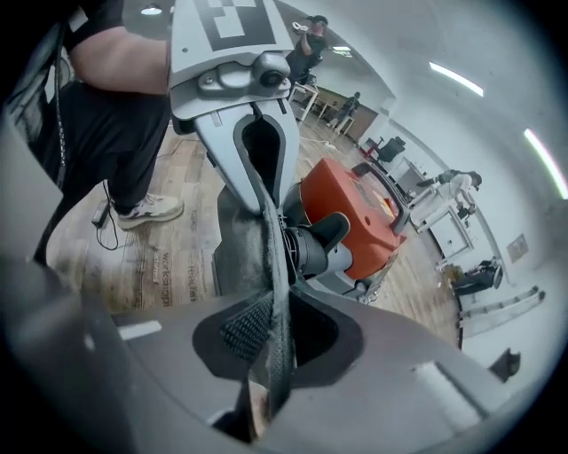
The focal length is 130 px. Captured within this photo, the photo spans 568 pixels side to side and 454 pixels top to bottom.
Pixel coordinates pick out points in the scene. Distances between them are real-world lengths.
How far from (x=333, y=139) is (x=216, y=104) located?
3.435 meters

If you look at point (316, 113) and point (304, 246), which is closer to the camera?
point (304, 246)

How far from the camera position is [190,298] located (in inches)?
13.39

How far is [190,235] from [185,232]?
0.072 feet

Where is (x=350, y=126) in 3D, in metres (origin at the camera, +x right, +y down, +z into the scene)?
(2.534, -3.689, 4.259)

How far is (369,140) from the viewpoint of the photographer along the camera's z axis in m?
3.797

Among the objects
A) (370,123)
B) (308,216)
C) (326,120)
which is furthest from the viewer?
(326,120)

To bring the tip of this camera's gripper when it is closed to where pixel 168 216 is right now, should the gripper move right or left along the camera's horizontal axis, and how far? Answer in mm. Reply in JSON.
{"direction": "left", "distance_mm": 452}

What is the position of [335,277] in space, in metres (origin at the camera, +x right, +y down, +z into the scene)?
(0.075, 0.083, 0.180)

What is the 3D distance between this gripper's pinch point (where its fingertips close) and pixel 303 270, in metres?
0.048

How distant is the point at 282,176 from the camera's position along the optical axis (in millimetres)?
131

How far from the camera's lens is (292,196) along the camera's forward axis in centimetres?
23.7

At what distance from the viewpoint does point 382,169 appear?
12.308 feet

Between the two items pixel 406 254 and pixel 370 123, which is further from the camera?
pixel 370 123

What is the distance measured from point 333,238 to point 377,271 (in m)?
0.137

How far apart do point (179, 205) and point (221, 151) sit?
520 millimetres

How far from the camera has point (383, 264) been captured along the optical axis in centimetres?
16.8

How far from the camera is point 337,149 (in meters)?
2.313

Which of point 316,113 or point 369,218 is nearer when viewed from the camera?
point 369,218

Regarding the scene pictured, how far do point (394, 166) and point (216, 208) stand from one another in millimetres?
5233

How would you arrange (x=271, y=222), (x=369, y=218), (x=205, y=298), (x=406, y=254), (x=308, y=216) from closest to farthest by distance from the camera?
1. (x=271, y=222)
2. (x=369, y=218)
3. (x=308, y=216)
4. (x=205, y=298)
5. (x=406, y=254)

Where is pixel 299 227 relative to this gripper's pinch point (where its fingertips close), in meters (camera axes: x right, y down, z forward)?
(0.025, -0.045, 0.060)

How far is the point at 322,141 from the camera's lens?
2136mm

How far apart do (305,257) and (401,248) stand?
66.10 inches

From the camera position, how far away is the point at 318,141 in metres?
2.012

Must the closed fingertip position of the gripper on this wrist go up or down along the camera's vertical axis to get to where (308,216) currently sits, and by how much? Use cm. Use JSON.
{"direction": "up", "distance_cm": 5.9}

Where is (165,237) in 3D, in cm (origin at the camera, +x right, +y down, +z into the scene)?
(-44.6, 6.0, 40.2)
